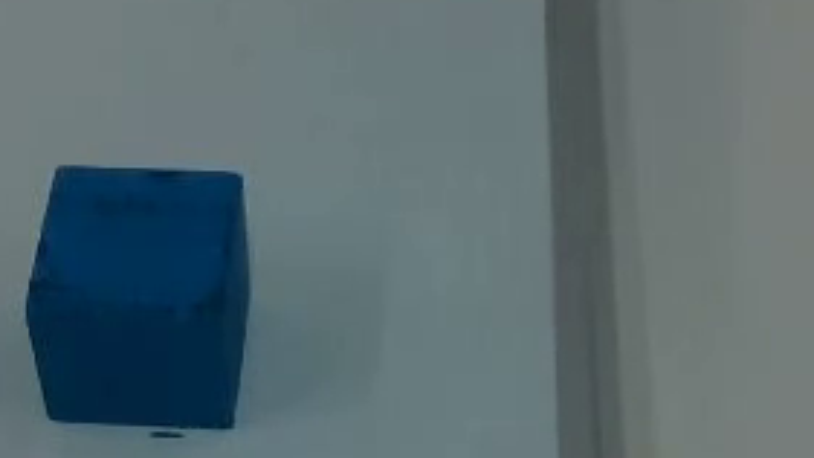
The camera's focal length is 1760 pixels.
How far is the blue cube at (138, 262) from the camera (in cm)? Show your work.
Physical size ~ 6.8 cm
Edges: (133, 423), (141, 168)
Size in the image = sqrt((141 - 133)**2 + (423 - 168)**2) = 255 px
Depth = focal length * physical size / size in the image = 1760 * 6.8 / 255 = 46.9 cm
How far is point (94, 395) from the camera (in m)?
0.467
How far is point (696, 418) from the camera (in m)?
0.480
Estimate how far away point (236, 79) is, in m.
0.565
